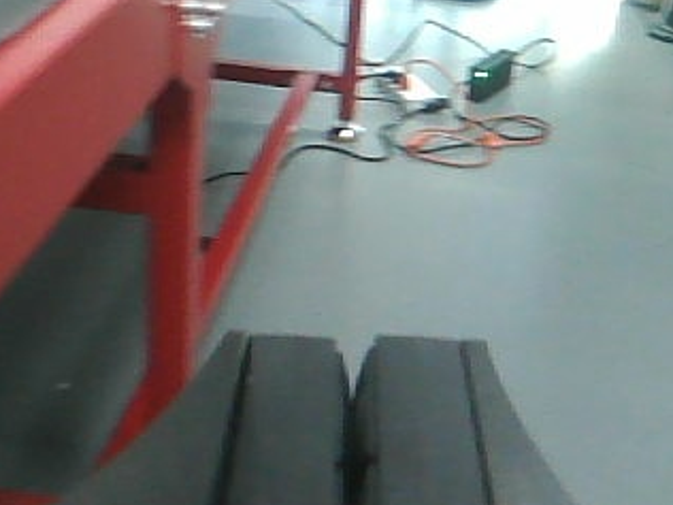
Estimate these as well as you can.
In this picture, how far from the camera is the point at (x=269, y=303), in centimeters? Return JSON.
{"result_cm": 187.3}

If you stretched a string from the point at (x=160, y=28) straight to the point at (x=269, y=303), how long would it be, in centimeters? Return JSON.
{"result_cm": 115.3}

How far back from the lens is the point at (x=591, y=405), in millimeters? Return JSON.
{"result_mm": 1677}

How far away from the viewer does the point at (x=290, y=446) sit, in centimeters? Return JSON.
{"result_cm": 10.0}

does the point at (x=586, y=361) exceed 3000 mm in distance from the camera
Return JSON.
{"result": false}

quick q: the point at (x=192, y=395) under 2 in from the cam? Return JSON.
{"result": false}

